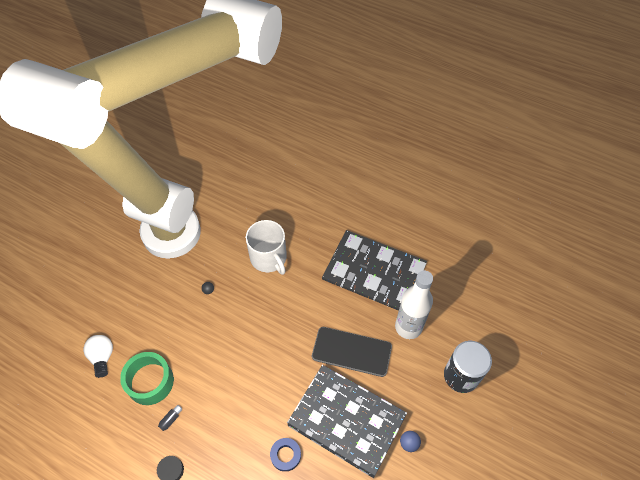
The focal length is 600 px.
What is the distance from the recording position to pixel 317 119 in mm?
1599

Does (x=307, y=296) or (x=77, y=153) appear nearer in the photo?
(x=77, y=153)

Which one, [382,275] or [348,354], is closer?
[348,354]

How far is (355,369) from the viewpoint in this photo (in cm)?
124.0

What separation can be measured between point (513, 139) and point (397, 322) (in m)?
0.632

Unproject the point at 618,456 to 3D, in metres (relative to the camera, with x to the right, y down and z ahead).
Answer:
(0.579, 0.420, 1.158)

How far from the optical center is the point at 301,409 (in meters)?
1.173

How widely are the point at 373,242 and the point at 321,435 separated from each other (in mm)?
460

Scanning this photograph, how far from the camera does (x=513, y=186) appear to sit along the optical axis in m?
1.486

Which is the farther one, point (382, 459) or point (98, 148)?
point (382, 459)

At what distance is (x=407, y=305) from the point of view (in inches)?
45.83

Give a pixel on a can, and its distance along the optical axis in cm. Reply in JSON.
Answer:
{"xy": [467, 366], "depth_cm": 113.7}

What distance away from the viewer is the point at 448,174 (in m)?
1.506

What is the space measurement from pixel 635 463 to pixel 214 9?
1154 mm

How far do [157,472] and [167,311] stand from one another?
340mm

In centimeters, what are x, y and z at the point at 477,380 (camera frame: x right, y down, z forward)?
(30.3, 27.1, 115.0)

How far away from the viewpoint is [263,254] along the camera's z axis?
1293 millimetres

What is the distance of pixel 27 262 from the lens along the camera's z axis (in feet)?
4.520
